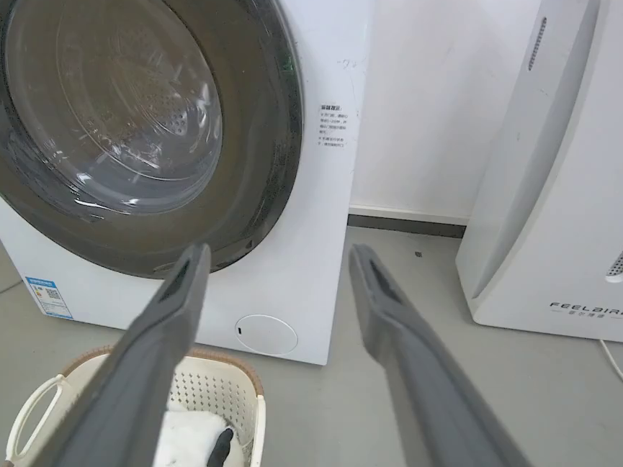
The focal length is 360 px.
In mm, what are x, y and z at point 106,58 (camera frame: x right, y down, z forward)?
(-255, -220, 416)

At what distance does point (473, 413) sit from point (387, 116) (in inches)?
35.14

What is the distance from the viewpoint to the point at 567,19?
512mm

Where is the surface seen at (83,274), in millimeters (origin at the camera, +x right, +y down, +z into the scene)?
(-408, 74, 597)

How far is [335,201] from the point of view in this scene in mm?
452

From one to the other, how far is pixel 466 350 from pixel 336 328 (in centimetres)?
25.7

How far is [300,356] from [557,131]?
0.543 meters

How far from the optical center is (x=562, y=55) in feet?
1.716

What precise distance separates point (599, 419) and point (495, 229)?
1.188 feet

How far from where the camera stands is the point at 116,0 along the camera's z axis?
1.186 ft

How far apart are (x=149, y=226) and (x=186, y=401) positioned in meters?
0.288

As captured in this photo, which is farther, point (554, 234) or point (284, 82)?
point (554, 234)

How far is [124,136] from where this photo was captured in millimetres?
484

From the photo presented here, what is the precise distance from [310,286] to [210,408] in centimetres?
25.0

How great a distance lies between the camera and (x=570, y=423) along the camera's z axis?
0.626 m

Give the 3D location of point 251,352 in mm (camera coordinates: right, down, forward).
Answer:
(-113, 224, 659)

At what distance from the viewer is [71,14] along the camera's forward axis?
14.85 inches

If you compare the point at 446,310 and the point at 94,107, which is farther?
the point at 446,310

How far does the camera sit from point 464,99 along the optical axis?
84.4 centimetres

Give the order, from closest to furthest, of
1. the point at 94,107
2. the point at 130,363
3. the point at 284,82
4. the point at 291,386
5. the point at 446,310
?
1. the point at 130,363
2. the point at 284,82
3. the point at 94,107
4. the point at 291,386
5. the point at 446,310

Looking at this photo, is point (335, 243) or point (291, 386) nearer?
point (335, 243)

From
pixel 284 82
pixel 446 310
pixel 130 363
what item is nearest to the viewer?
pixel 130 363

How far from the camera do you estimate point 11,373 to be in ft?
2.017
